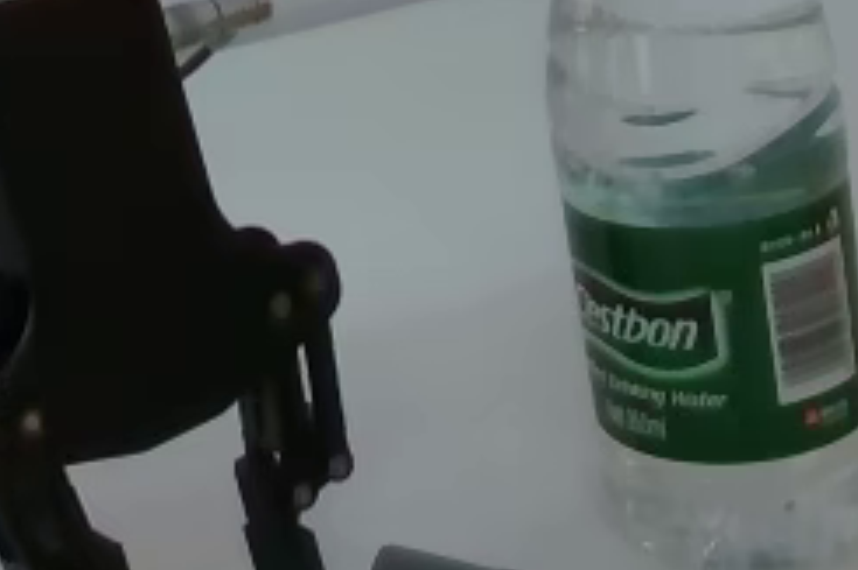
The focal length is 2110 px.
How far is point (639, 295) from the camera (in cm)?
45.1
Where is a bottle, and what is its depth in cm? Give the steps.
Pixel: (695, 71)
Edges: (561, 172), (842, 134)
Apparent size = sqrt((842 - 561)^2 + (172 - 134)^2) = 284 px
Physical size ≈ 5.8 cm
Distance from the camera = focal length * physical size / apparent size = 2110 * 5.8 / 284 = 43.1 cm
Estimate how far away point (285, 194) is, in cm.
74.2
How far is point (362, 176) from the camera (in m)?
0.744
